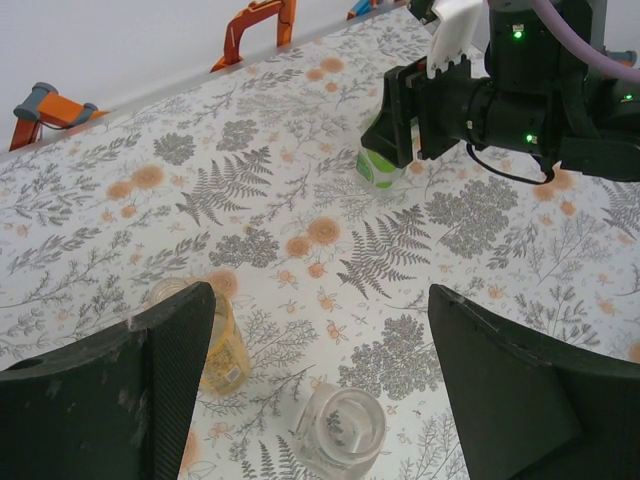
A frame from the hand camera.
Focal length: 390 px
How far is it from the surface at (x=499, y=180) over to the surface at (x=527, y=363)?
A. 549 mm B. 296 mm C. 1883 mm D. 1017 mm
A
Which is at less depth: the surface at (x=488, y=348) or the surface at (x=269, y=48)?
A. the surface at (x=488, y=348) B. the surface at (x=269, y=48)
A
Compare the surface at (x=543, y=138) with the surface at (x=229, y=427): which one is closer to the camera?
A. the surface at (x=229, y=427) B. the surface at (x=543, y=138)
B
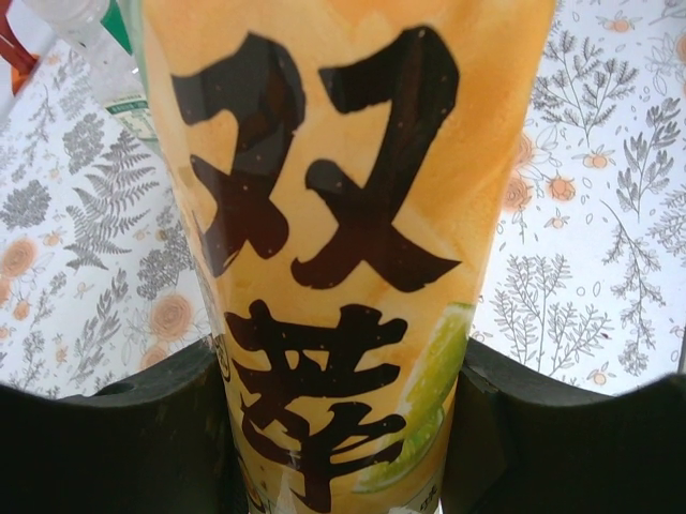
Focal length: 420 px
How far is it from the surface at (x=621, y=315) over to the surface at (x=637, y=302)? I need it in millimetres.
15 mm
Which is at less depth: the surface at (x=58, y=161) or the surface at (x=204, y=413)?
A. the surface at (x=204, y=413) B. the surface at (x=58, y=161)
A
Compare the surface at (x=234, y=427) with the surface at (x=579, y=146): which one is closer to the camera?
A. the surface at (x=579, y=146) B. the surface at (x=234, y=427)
B
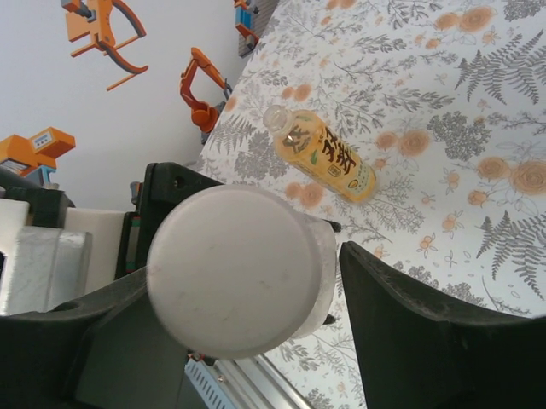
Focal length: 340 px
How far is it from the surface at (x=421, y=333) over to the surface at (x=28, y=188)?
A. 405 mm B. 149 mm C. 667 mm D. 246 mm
B
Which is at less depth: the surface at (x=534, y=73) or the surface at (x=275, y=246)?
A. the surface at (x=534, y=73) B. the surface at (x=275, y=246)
B
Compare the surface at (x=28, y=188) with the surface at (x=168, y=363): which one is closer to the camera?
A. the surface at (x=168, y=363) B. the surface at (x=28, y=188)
A
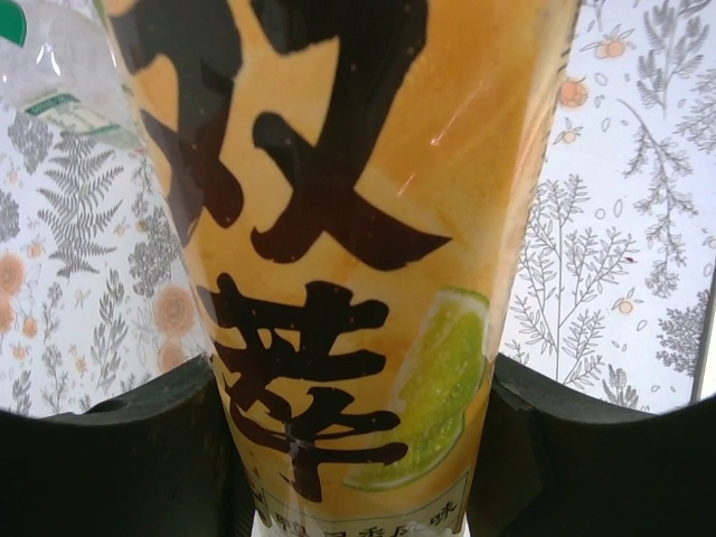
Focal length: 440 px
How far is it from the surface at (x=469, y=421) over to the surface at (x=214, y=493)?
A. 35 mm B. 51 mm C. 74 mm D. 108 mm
B
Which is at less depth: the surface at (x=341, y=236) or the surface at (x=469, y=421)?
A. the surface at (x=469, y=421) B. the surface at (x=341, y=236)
B
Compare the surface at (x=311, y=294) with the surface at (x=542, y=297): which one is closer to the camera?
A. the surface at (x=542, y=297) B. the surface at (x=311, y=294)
B
